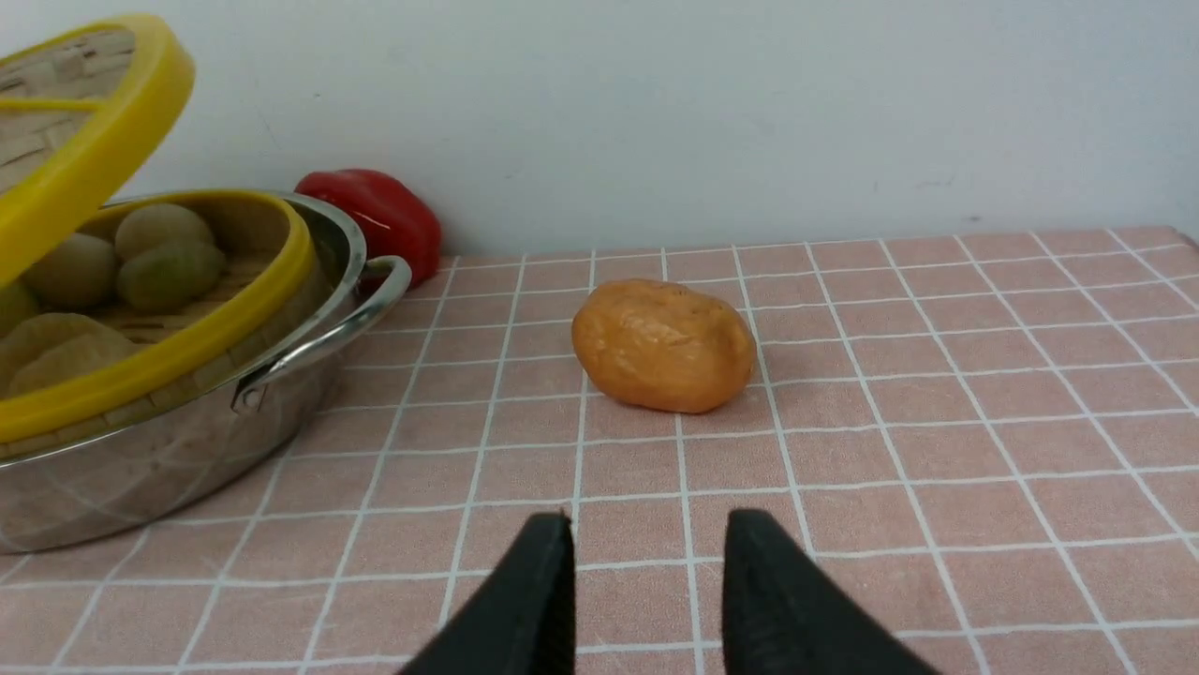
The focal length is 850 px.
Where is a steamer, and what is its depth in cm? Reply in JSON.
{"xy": [201, 329], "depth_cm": 35.7}
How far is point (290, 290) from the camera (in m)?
0.398
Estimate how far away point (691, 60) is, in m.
0.508
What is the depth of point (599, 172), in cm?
55.3
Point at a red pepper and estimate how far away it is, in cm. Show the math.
Pixel: (379, 216)
Edges: (330, 171), (438, 263)
Span in the image = √((438 - 330)² + (263 - 171)²) = 142 px
Physical span ≈ 8.6 cm
Distance from the camera = focal length × physical span / span in the image = 850 × 8.6 / 142 = 51.5 cm
